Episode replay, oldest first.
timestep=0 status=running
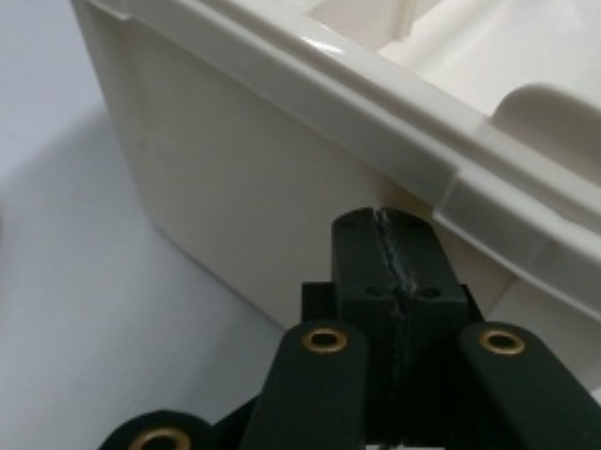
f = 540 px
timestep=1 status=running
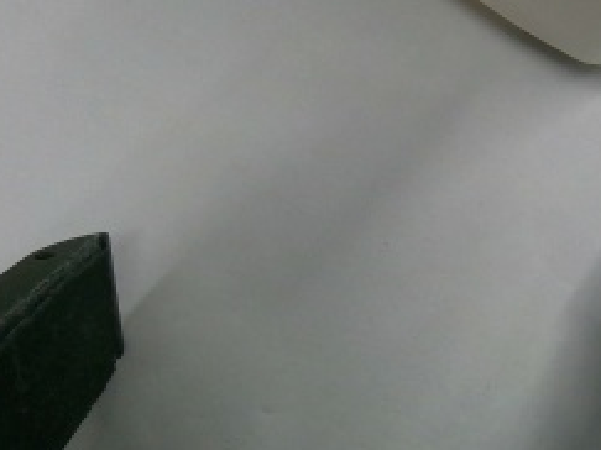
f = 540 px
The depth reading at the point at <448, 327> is 0.100 meters.
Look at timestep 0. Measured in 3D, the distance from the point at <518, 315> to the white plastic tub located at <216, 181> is 0.097 meters.
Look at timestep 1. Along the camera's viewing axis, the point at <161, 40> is 0.131 meters out.
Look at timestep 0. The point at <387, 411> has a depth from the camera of 0.078 meters.
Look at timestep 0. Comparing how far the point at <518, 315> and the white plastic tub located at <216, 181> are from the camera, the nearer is the point at <518, 315>.
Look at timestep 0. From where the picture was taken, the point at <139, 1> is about 0.102 meters away.
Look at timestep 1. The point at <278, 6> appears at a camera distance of 0.134 meters.
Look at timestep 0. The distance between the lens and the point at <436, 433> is 0.078 meters.
